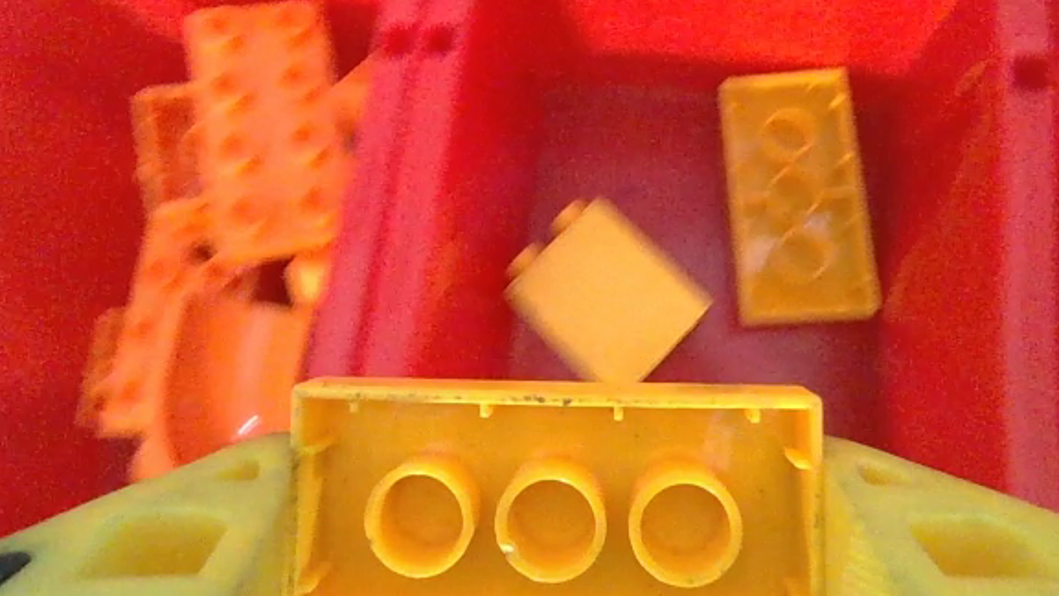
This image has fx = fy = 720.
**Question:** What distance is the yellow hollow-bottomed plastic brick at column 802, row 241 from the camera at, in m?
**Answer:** The depth is 0.179 m.

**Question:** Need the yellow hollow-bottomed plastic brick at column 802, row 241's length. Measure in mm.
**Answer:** I'd say 64 mm.

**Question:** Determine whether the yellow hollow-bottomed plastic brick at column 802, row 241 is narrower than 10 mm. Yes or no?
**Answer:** no

